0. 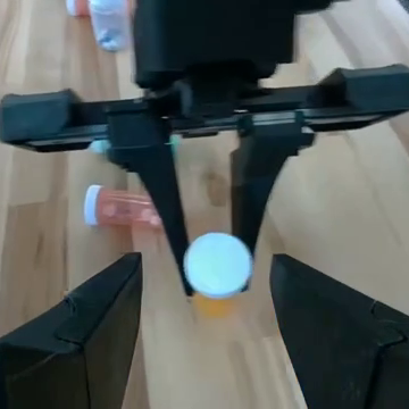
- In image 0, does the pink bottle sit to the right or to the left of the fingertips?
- left
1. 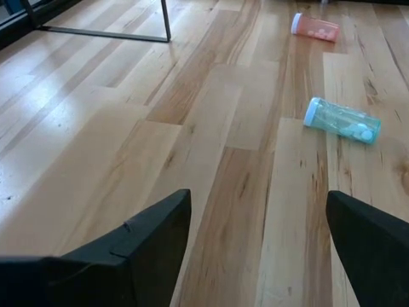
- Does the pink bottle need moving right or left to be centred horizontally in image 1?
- left
